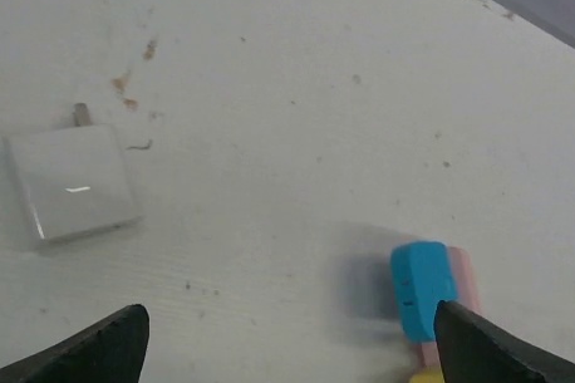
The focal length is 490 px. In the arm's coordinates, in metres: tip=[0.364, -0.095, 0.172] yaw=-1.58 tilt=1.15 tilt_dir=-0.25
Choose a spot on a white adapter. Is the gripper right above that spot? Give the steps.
White adapter: at (75, 187)
Going straight down, the gripper lands at: (170, 330)
Error right in the image ~ -0.060 m
Error up in the image ~ 0.073 m
Image right, in the arm's axes = (cos(yaw), sin(yaw)) = (cos(-1.58), sin(-1.58)) = (-0.009, -1.000)
Image up, in the arm's axes = (-sin(yaw), cos(yaw)) = (1.000, -0.009)
Move = error right * image right + error up * image up = -0.060 * (-0.009, -1.000) + 0.073 * (1.000, -0.009) = (0.074, 0.059) m
Goal = tip + move = (0.364, -0.095) + (0.074, 0.059) = (0.438, -0.036) m
Distance to move = sqrt(0.074**2 + 0.059**2) = 0.095 m
Lined up (within 0.02 m)? 0.095 >= 0.02, so no
